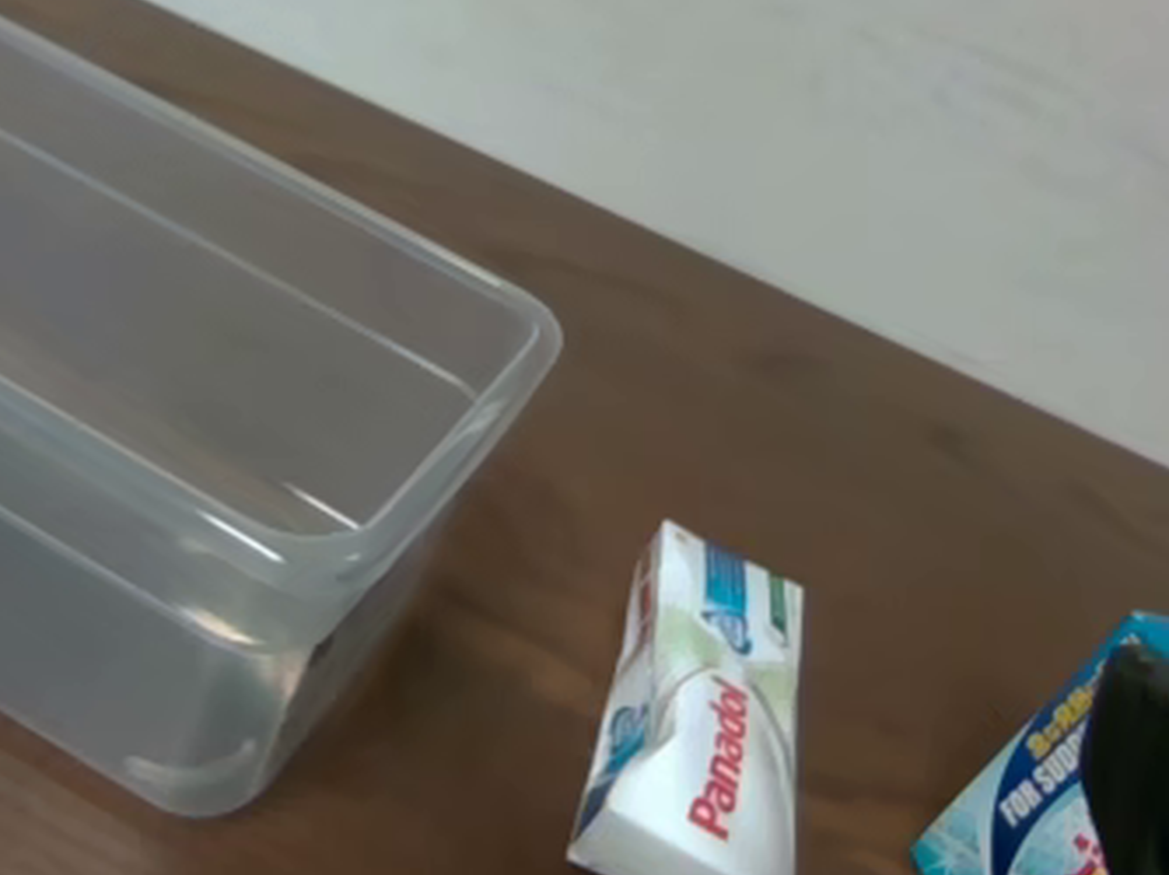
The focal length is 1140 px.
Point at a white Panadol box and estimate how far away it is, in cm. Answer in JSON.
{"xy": [698, 736], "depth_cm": 28.7}
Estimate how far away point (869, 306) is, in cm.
61.6
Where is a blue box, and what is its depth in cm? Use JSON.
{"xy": [1058, 820], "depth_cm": 28.0}
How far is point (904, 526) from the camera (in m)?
0.465
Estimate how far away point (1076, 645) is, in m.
0.433
